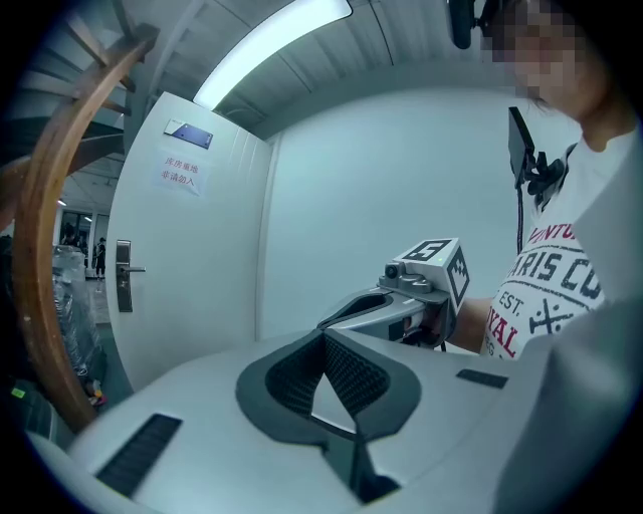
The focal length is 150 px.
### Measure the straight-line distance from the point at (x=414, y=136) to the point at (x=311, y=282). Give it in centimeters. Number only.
99.8

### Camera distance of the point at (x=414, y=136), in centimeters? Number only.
61.5

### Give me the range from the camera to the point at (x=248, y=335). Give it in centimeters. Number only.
96.8

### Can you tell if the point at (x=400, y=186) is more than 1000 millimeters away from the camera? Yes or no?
No.

